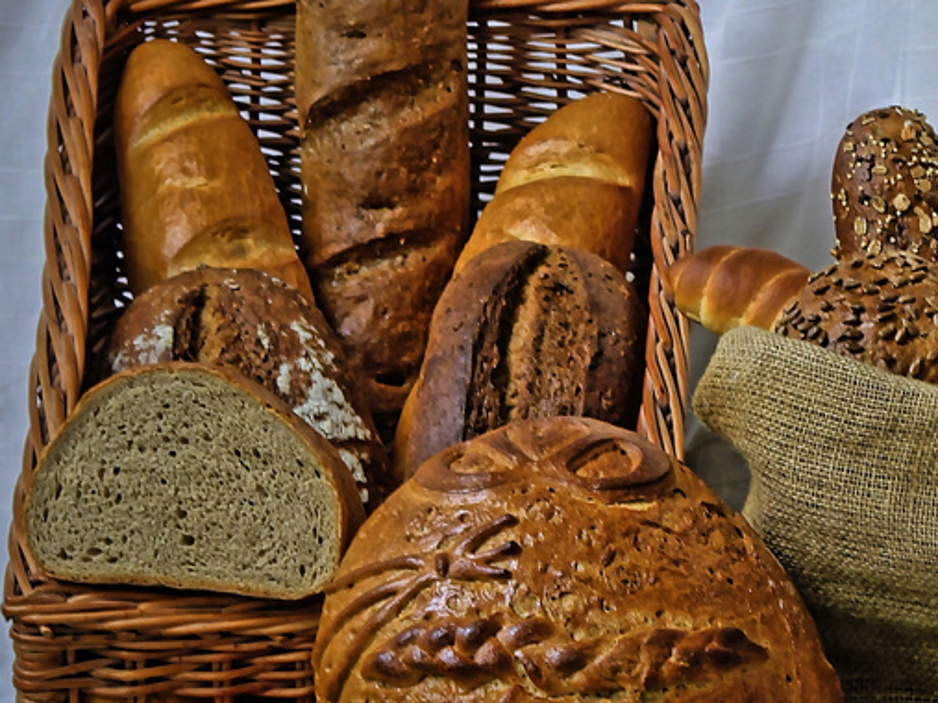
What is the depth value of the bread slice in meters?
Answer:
1.29
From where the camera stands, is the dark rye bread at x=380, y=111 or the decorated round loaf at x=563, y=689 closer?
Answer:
decorated round loaf
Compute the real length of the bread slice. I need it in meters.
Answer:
0.15
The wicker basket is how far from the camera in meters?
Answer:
1.46
